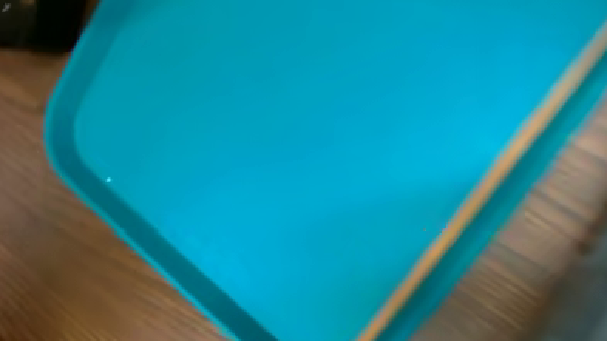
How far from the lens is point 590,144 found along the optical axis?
25.4 centimetres

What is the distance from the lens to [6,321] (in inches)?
15.83

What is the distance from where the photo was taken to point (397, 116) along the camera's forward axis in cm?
29.2

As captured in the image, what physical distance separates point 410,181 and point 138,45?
215 millimetres

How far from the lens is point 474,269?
0.271 metres

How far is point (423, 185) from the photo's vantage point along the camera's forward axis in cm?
28.4

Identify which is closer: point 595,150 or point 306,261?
point 595,150

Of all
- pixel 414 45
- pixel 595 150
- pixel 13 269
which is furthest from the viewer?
pixel 13 269

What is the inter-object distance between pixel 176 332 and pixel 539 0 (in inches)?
11.92

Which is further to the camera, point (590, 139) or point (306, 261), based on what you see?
point (306, 261)

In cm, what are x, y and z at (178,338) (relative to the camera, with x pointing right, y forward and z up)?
(-8.6, 34.1, -11.6)

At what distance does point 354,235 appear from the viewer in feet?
0.977

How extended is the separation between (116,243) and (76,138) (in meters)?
0.084

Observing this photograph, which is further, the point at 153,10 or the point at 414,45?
the point at 153,10

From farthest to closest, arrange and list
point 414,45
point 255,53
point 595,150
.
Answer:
point 255,53 > point 414,45 > point 595,150

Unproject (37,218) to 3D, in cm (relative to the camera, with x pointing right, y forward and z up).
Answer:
(-20.7, 39.7, -3.8)

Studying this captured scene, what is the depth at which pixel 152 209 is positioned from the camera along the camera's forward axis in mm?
354

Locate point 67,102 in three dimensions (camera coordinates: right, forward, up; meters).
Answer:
(-0.171, 0.374, 0.049)

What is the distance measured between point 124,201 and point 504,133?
0.258 meters

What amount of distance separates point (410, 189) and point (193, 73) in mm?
166

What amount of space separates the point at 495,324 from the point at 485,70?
5.51 inches

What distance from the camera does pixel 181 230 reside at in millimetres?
344

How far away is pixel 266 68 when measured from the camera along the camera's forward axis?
12.83 inches
